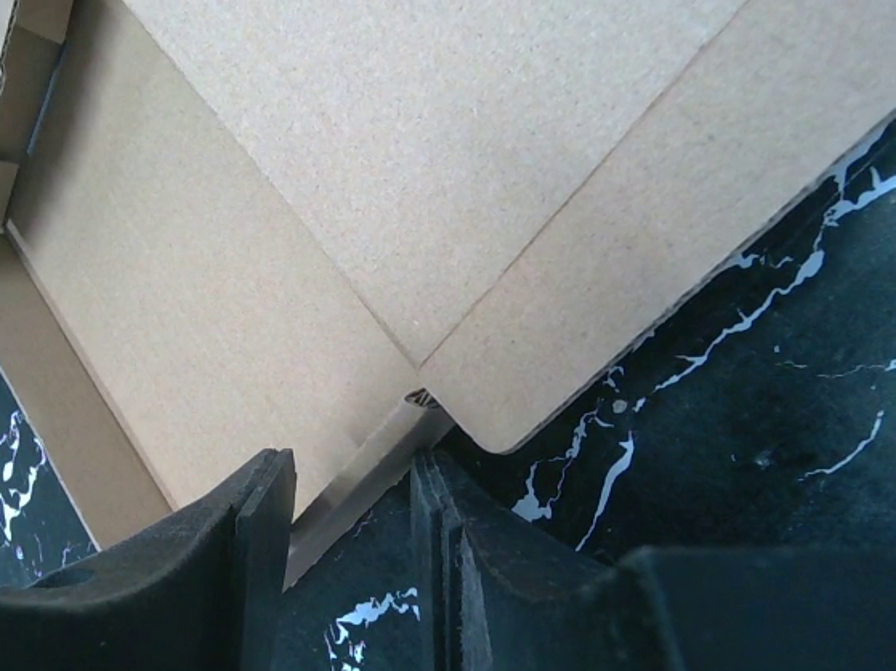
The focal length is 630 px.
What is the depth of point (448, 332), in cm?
11.0
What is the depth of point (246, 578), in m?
0.103
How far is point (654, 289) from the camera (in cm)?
8.8
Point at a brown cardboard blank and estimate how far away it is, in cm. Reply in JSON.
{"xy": [111, 487], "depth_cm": 21.9}
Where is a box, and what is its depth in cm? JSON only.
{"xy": [278, 216], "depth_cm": 17.3}
